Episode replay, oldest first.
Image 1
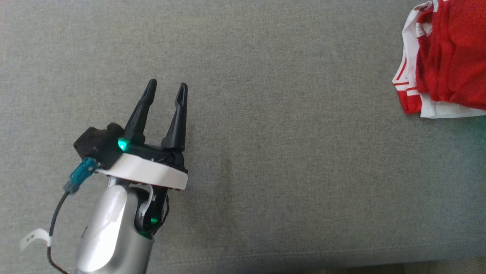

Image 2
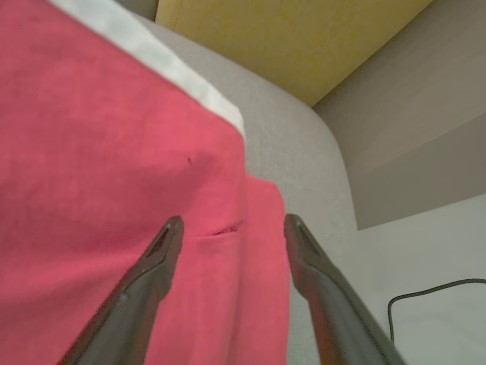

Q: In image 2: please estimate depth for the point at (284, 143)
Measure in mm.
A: The camera is 301 millimeters from the point at (284, 143).
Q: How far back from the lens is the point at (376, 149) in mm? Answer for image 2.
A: Its depth is about 375 millimeters.
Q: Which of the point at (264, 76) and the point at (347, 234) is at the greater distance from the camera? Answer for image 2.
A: The point at (264, 76) is the farther one.
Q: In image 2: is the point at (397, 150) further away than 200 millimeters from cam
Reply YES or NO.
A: YES
